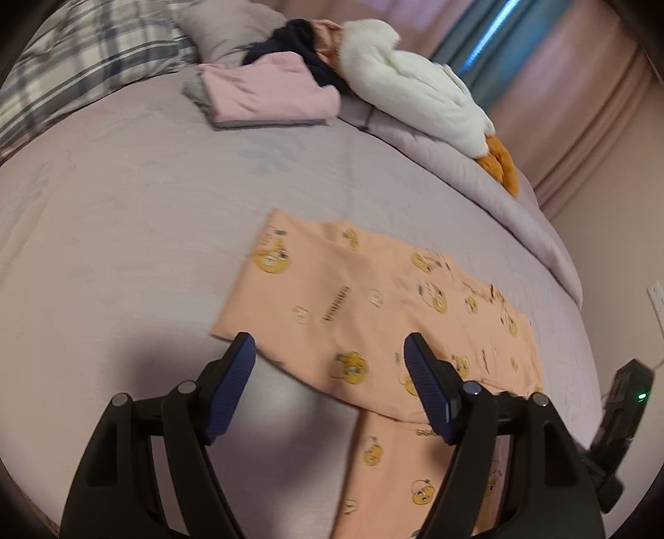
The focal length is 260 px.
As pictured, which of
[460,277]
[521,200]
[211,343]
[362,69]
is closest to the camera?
[211,343]

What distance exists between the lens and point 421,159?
1.765 ft

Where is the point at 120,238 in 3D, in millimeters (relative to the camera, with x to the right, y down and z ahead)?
(-178, -28, 157)

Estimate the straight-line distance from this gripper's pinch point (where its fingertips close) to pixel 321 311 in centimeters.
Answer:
7.0

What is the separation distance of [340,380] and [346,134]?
0.471 m

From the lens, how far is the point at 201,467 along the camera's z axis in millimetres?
41

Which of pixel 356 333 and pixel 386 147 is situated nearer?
pixel 356 333

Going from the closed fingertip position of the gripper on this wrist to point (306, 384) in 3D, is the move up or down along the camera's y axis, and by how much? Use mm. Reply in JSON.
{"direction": "down", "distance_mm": 45}

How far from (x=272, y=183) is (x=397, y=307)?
195mm

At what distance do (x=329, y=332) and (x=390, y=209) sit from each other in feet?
0.770

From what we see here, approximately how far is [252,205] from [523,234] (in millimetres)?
723

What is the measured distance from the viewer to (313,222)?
265mm

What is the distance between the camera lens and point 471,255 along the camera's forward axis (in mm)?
401

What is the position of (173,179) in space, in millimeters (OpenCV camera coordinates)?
(-168, -96, 217)

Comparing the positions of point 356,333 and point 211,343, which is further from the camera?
point 356,333

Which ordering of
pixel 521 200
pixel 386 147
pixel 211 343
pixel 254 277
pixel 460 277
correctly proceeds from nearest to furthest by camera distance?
pixel 211 343 < pixel 254 277 < pixel 460 277 < pixel 386 147 < pixel 521 200

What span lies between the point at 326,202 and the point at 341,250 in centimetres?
8.1

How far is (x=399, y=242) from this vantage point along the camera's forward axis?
31.2 cm

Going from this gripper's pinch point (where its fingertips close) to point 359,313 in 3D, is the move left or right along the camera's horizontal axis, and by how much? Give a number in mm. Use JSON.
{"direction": "right", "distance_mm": 22}

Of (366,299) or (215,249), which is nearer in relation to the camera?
(215,249)

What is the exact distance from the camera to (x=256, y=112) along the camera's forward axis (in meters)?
0.307

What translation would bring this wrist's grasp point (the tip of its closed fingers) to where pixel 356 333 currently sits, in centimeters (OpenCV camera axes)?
(1.9, 1.5, 6.8)

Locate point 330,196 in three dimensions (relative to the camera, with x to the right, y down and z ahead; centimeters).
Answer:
(-0.4, -9.4, 31.0)

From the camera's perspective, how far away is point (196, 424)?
0.059 m

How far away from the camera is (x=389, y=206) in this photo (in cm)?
35.9

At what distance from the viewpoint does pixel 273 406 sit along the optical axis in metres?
0.146

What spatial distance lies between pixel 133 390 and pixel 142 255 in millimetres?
104
